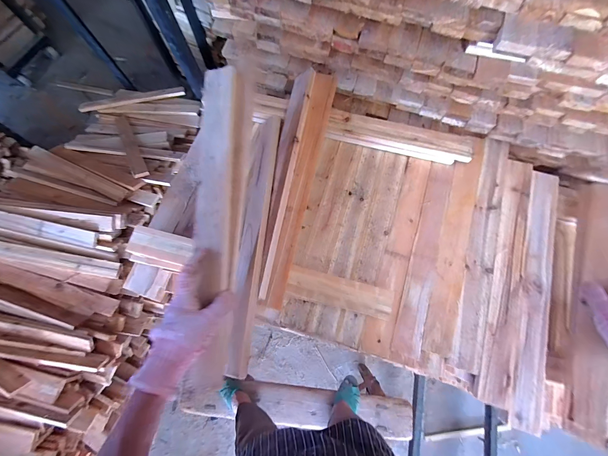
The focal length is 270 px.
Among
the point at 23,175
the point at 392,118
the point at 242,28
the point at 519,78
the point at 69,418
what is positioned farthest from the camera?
the point at 23,175

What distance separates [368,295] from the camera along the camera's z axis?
0.492 metres

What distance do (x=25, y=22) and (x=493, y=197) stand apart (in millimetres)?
2861

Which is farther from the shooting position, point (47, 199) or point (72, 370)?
point (47, 199)

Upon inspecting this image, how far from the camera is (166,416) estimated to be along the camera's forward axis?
4.599 ft

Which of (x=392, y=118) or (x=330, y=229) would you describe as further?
(x=392, y=118)

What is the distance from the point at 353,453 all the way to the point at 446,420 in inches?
49.91

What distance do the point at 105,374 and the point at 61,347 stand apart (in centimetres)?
15.9

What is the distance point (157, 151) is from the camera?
1.128 metres

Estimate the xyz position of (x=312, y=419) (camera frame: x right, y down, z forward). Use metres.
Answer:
(0.036, 0.806, 1.131)

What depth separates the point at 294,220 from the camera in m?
0.511

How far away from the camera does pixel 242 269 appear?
472mm

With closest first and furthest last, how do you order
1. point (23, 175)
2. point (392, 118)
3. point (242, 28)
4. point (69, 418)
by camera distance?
point (242, 28), point (392, 118), point (69, 418), point (23, 175)

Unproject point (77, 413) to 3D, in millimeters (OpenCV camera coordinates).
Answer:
(-669, 550, 796)

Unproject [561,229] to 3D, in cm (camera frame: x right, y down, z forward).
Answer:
(57.2, 0.4, 59.7)

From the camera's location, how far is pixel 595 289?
47.2 centimetres

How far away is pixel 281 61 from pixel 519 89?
1.533 ft

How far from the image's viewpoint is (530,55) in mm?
414

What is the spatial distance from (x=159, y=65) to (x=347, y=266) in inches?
92.56

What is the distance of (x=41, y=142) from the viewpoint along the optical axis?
180.1 cm

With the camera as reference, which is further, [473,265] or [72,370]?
[72,370]

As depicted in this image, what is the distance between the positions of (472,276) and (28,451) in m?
1.224

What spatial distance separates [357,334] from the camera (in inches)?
19.81
